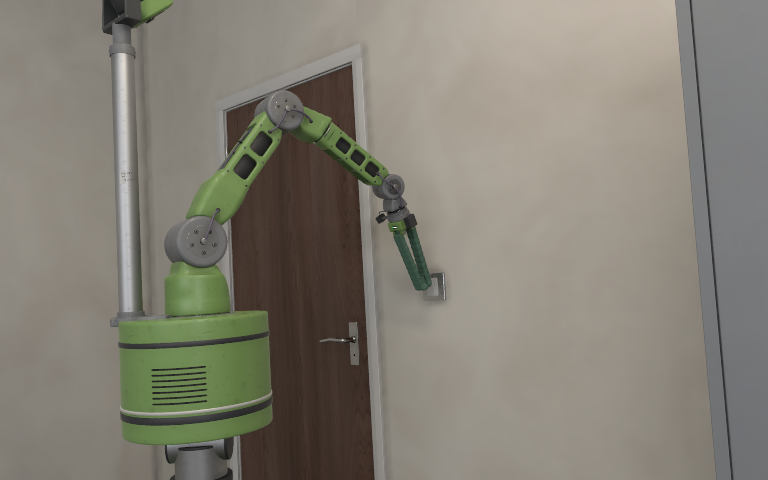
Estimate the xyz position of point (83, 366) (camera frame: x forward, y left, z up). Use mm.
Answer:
(2931, 1387, -584)

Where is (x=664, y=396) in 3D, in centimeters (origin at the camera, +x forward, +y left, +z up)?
(153.5, -67.8, -37.8)

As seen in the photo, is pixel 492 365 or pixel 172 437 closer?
pixel 172 437

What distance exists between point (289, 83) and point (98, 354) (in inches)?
62.63

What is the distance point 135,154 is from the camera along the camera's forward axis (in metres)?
1.494

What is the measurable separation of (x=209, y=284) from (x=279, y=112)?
0.484 metres

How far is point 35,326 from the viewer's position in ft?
9.167

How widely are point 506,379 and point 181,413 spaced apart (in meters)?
0.923

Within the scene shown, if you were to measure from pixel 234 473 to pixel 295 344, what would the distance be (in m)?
0.697

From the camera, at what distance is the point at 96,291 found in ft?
9.854

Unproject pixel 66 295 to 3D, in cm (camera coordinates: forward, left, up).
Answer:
(290.1, 145.0, -25.3)

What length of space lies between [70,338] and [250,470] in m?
1.044

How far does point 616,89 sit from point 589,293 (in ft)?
1.734

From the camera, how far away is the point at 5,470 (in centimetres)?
266.2

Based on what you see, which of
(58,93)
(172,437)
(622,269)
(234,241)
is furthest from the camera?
(58,93)

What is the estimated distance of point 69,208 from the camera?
2943 millimetres

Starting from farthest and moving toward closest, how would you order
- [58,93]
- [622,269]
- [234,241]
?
[58,93], [234,241], [622,269]

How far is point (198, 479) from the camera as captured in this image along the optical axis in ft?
4.708

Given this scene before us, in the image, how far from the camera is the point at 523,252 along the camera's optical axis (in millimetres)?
1794

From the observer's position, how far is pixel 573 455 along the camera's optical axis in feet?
5.546

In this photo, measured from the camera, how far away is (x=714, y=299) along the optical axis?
1064mm

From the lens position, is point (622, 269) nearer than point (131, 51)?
No

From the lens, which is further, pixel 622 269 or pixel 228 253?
pixel 228 253
